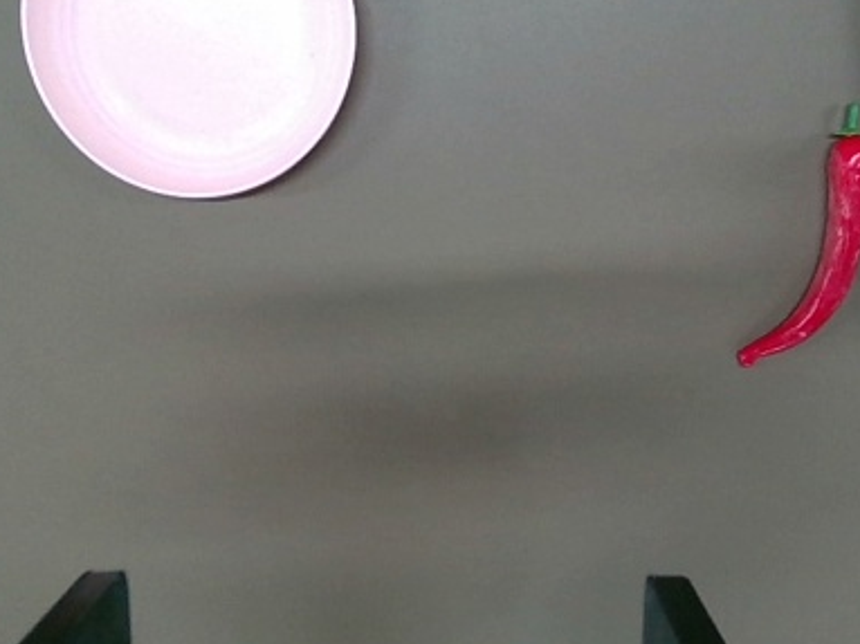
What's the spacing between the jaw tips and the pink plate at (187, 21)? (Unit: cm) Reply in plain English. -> Distance from the claw tips to the pink plate at (187, 21) is estimated at 44.1 cm.
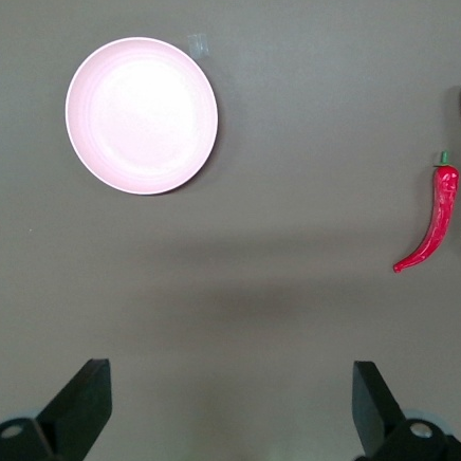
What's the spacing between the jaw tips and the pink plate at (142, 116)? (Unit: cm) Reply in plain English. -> Distance from the claw tips to the pink plate at (142, 116) is estimated at 44.8 cm.
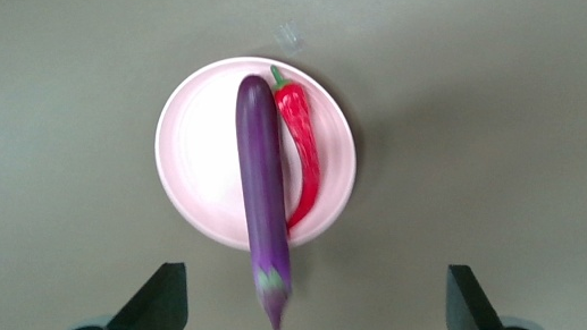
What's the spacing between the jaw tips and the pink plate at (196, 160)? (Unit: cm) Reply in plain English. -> Distance from the claw tips to the pink plate at (196, 160) is estimated at 31.4 cm.
